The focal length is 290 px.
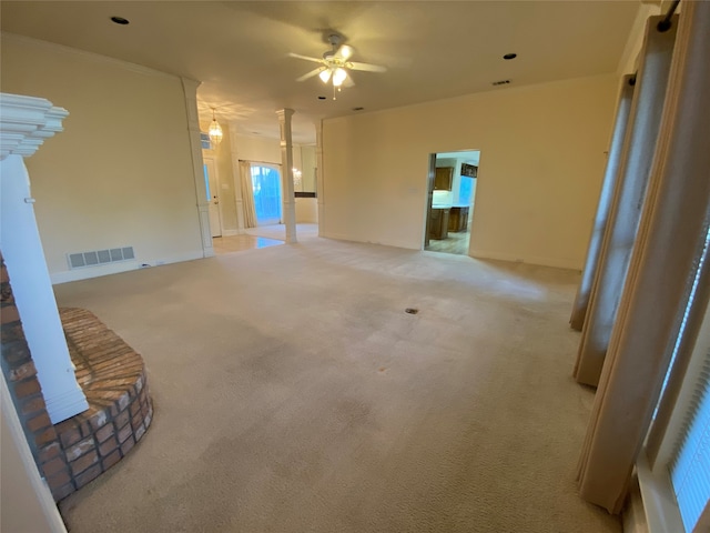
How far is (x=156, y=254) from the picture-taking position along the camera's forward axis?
4.81 meters

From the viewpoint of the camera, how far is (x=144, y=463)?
138 centimetres

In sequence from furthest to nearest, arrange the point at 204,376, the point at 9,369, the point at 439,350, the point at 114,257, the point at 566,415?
the point at 114,257 → the point at 439,350 → the point at 204,376 → the point at 566,415 → the point at 9,369

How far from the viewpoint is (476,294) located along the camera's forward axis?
11.8ft

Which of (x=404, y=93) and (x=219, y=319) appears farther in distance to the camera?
(x=404, y=93)

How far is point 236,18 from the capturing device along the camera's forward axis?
2910mm

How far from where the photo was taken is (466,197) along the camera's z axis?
1112cm

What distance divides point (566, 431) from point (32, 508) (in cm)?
223

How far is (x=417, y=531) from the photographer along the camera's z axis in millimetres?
1113

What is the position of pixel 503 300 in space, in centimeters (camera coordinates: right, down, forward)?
(173, 40, 344)

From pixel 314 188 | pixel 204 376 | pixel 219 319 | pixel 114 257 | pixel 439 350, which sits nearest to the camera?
pixel 204 376

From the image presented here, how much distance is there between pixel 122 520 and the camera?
1138mm

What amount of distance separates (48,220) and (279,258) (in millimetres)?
3028

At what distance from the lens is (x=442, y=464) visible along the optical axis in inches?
54.3

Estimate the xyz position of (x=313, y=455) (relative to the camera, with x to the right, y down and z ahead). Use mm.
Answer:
(-201, 913, 1419)

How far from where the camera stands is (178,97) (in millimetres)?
4656

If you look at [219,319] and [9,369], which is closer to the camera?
[9,369]

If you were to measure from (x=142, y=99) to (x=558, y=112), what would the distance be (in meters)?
6.28

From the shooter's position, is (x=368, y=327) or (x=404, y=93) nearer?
(x=368, y=327)

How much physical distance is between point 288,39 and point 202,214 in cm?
325

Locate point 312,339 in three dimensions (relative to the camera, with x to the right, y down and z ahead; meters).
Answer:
(-0.36, 0.62, 2.51)

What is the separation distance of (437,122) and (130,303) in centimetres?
563

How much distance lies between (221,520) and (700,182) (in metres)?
1.97
